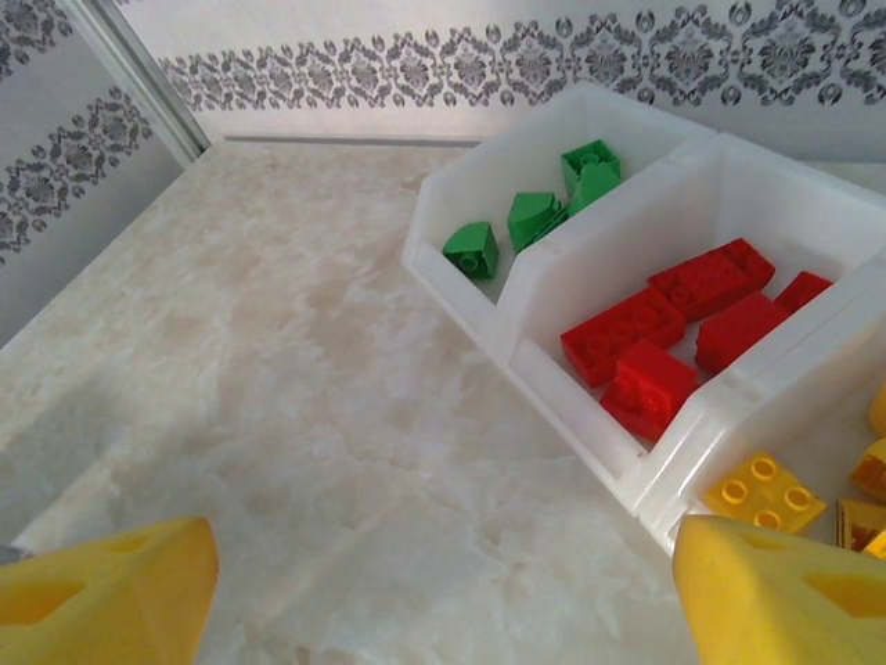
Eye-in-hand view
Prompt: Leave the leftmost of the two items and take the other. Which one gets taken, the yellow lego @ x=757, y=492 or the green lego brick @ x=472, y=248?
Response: The yellow lego

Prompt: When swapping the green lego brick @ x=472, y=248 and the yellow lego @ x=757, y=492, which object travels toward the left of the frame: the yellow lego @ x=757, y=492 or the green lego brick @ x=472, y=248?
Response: The yellow lego

